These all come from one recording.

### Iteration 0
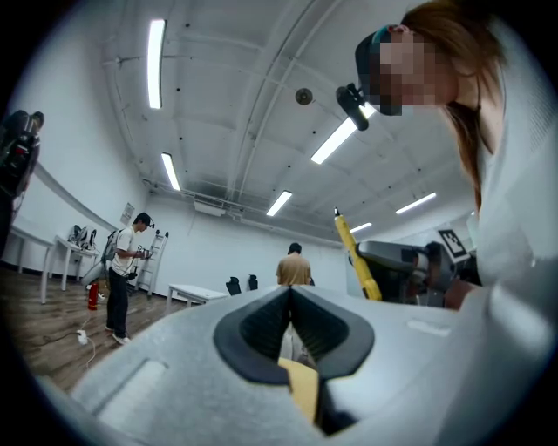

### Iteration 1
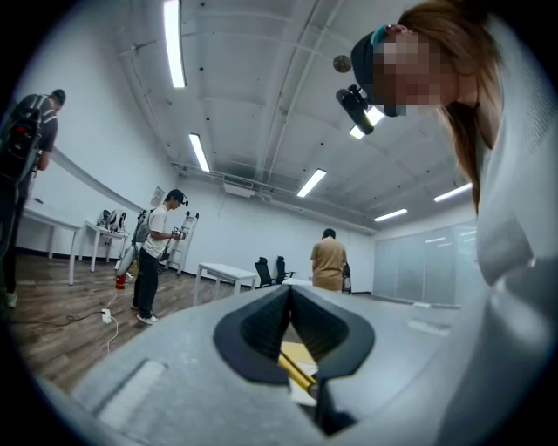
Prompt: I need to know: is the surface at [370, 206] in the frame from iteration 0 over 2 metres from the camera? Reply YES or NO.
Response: YES

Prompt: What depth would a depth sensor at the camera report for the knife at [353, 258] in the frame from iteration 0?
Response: 0.18 metres

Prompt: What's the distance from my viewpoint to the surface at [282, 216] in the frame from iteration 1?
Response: 4.05 metres

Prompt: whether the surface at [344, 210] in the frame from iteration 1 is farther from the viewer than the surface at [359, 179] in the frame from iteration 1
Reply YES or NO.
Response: YES

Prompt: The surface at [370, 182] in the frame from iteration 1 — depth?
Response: 3.35 metres

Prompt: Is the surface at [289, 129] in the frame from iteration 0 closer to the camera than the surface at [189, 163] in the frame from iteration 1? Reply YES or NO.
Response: YES

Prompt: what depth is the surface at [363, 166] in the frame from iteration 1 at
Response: 2.87 metres

